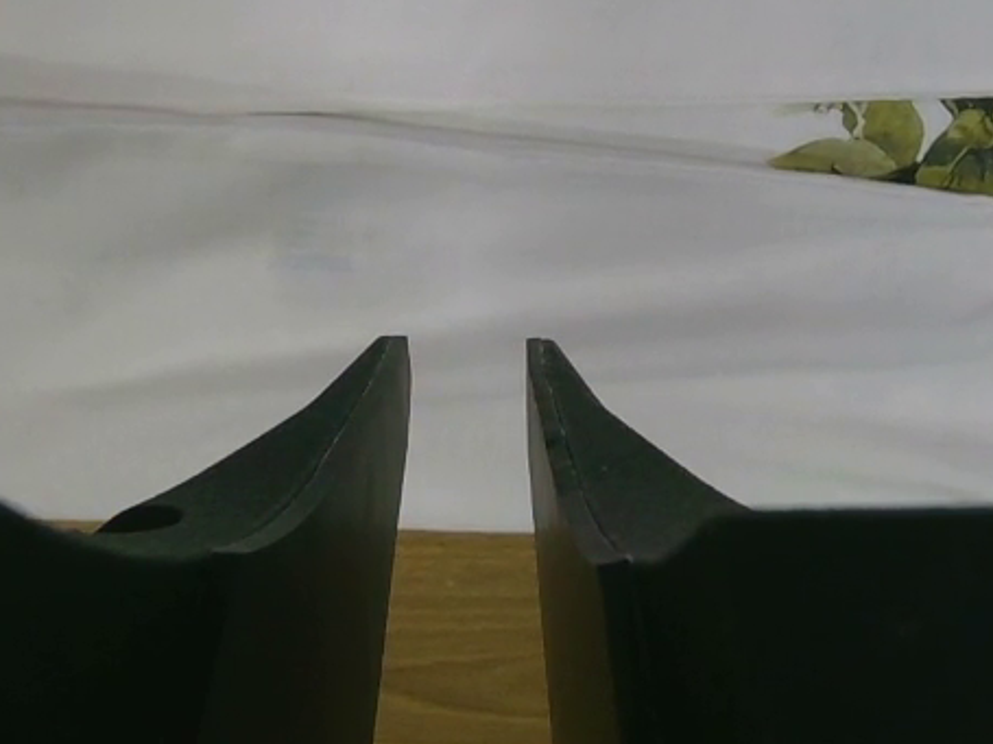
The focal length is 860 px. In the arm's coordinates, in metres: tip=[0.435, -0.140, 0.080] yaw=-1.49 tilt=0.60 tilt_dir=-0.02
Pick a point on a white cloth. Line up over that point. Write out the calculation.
White cloth: pixel (62, 306)
Where the gripper would land: (456, 259)
Offset right in the picture ≈ -0.096 m
Offset up in the picture ≈ -0.010 m
Picture right, in the arm's axes = (cos(yaw), sin(yaw)) = (cos(-1.49), sin(-1.49)) = (0.081, -0.997)
Picture up, in the arm's axes = (-sin(yaw), cos(yaw)) = (0.997, 0.081)
Move = offset right × picture right + offset up × picture up = -0.096 × (0.081, -0.997) + (-0.010) × (0.997, 0.081) = (-0.018, 0.095) m
New position = tip + move = (0.435, -0.140) + (-0.018, 0.095) = (0.417, -0.045) m
Distance to move = √((-0.018)² + 0.095²) = 0.097 m
Already lined up (within 0.02 m)? 0.097 ≥ 0.02, so no
